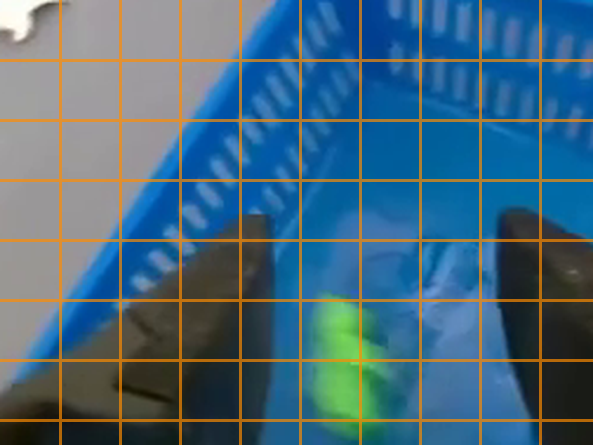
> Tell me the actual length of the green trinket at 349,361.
3.6 cm
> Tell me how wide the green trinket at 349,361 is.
2.1 cm
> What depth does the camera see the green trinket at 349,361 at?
19.7 cm
